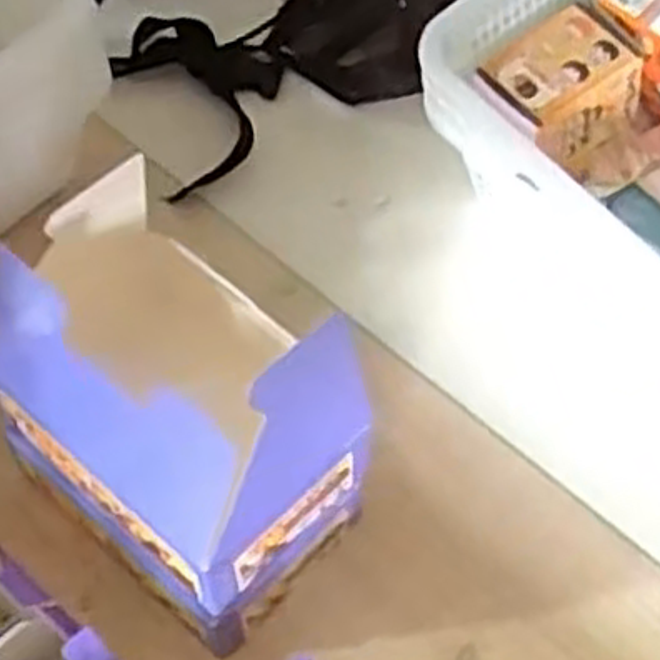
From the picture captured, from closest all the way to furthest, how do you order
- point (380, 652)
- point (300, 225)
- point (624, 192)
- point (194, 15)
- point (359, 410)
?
point (359, 410) → point (380, 652) → point (624, 192) → point (300, 225) → point (194, 15)

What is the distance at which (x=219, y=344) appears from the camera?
2.084 feet

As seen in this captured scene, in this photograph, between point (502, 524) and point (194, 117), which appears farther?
point (194, 117)

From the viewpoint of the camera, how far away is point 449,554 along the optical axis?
2.315 ft

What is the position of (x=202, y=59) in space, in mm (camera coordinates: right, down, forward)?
(-104, -223, 941)

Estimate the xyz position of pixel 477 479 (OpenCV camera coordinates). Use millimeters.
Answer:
(96, 97, 737)

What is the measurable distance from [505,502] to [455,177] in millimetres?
253

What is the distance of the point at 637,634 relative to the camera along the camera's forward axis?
68.5 centimetres

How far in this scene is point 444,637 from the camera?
683 millimetres

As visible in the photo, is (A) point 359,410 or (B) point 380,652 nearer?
(A) point 359,410

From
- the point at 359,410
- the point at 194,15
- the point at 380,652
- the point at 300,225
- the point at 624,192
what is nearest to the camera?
the point at 359,410

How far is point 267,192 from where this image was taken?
34.54 inches

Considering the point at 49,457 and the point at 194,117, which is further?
the point at 194,117

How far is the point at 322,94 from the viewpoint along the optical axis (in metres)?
0.934

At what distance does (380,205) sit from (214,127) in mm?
143

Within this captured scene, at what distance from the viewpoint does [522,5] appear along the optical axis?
2.523 feet

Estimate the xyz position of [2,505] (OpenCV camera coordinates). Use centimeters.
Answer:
(-20.1, 10.8, 73.6)

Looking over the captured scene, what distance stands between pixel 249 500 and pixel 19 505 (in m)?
0.222

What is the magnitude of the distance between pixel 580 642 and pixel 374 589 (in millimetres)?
129

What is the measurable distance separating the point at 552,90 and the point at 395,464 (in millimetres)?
267

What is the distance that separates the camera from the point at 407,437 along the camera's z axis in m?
0.745

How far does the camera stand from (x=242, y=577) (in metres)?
0.613

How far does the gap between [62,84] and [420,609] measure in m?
0.404
